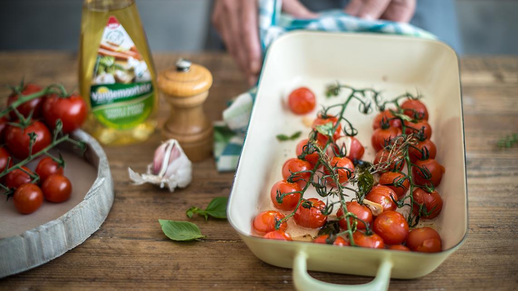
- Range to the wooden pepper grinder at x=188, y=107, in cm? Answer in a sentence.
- The distance from the camera to the wooden pepper grinder at x=188, y=107 is 79.6 centimetres.
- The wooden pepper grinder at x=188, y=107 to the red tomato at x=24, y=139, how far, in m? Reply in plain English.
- Straight-line distance, the wooden pepper grinder at x=188, y=107 to the red tomato at x=24, y=139: 0.171 metres.
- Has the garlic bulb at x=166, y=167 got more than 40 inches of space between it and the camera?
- Nope
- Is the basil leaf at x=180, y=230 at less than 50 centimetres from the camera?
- Nope
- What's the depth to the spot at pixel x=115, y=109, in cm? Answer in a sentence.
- From the lens, the spot at pixel x=115, y=109 is about 83.7 centimetres away.
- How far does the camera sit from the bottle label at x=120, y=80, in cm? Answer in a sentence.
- The z-distance from the camera to the bottle label at x=120, y=80 is 82.2 centimetres.
